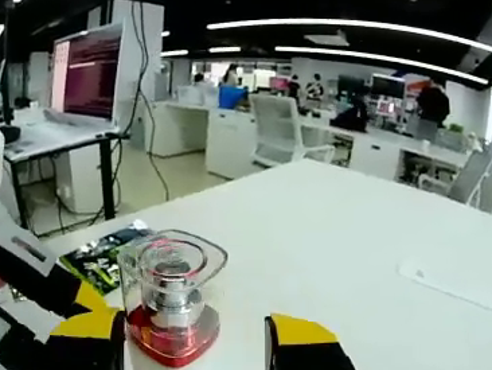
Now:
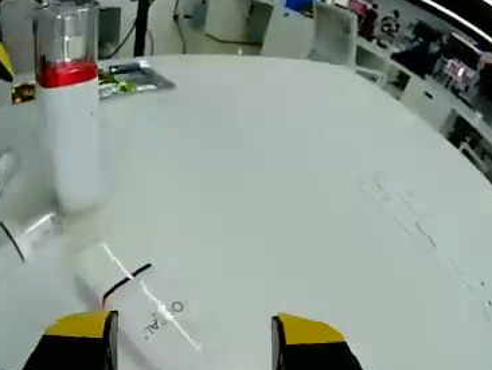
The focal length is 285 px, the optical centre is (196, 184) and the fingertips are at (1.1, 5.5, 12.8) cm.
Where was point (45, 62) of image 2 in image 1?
[166, 344]
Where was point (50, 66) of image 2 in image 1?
[177, 352]
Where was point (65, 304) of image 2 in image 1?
out of view
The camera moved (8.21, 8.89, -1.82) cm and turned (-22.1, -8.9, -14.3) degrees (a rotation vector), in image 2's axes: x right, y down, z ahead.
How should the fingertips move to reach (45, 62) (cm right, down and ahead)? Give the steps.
Same point in image 1: (166, 344)
Lens distortion: too large to triangulate
Depth by eye ≈ 13.9 cm
Right of the camera ≈ -8.9 cm
Down from the camera ≈ -7.2 cm
From the fingertips = (right, down, depth) − fingertips = (-8.9, -7.2, 13.9) − (1.1, 5.5, 12.8) = (-10.0, -12.7, 1.1) cm
Between the fingers? no
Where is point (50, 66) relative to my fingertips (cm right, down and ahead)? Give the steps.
Same point in image 1: (177, 352)
Lens distortion: too large to triangulate
Depth by eye ≈ 13.9 cm
Right of the camera ≈ -8.5 cm
Down from the camera ≈ -6.9 cm
From the fingertips = (right, down, depth) − fingertips = (-8.5, -6.9, 13.9) − (1.1, 5.5, 12.8) = (-9.6, -12.4, 1.1) cm
Between the fingers? no
